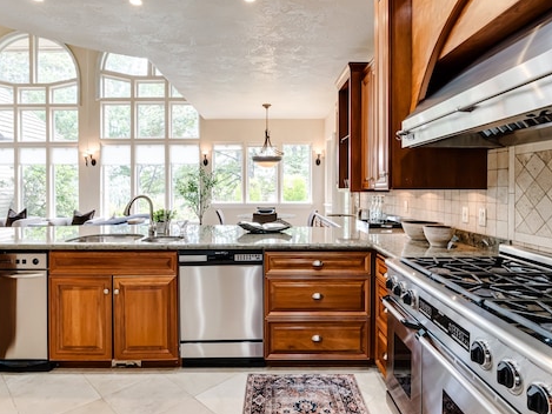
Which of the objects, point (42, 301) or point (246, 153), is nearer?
point (42, 301)

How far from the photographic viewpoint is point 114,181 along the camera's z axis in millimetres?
9029

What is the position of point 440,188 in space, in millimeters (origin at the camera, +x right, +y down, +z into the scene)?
(990, -111, 2316)

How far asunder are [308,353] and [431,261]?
117 centimetres

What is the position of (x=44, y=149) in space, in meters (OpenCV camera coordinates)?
(-5.54, -1.37, 9.09)

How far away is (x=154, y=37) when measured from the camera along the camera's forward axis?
12.6 feet

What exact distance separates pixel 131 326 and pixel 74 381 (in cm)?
48

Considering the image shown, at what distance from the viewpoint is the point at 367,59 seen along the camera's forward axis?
4628 mm

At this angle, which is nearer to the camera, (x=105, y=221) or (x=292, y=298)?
(x=292, y=298)

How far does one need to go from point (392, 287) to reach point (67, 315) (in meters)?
2.12

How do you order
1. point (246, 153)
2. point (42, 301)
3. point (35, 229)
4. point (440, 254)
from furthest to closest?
point (246, 153)
point (35, 229)
point (42, 301)
point (440, 254)

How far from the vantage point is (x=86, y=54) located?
886 cm

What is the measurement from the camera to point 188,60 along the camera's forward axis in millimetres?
4577

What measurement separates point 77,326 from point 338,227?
2.35 m

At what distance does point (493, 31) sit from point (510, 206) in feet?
3.16

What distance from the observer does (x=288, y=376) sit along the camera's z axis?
8.40 feet

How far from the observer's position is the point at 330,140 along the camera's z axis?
8.01 m

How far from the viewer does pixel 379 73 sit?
249 centimetres

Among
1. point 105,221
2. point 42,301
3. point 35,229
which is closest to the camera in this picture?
point 42,301

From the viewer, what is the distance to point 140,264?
2.59 m

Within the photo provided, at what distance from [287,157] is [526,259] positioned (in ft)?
23.8

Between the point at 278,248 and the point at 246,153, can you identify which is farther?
the point at 246,153

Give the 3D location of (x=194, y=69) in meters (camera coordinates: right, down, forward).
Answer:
(-1.06, -1.79, 4.97)
